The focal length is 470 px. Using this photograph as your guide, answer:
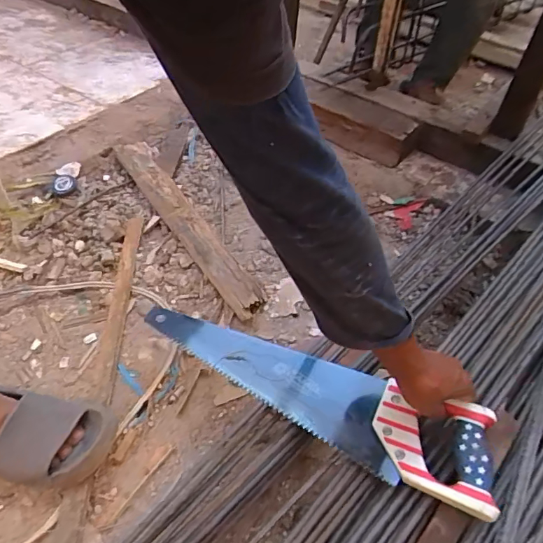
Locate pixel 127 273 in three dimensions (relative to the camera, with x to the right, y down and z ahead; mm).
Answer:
(-291, 5, 951)

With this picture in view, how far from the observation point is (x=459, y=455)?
53.7cm

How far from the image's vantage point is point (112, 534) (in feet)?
2.054

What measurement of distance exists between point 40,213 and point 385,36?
2.953ft

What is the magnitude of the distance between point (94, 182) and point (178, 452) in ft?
2.358

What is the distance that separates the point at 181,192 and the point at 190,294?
0.304 metres

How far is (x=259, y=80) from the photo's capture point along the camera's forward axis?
28.7cm

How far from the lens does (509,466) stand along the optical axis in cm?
54.1

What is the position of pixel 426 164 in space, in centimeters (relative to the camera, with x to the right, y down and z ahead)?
(39.3, -27.2, 119.8)

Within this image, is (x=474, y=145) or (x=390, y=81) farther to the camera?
(x=390, y=81)

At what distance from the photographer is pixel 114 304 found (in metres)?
0.898

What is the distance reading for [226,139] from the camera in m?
0.323

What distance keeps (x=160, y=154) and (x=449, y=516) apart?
104.4cm

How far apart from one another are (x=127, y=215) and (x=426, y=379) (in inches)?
31.19

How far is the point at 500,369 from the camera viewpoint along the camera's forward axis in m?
0.660

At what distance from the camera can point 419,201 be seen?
110.4cm

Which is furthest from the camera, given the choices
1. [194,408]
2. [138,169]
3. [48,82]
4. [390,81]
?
[390,81]

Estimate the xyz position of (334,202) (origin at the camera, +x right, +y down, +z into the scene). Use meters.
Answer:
(0.047, -0.052, 0.354)

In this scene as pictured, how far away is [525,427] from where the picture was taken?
584 millimetres

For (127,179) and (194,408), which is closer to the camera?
(194,408)

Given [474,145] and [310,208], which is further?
[474,145]

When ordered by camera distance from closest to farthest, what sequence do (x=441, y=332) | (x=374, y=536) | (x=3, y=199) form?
(x=374, y=536)
(x=441, y=332)
(x=3, y=199)

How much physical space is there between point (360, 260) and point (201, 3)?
23.0cm
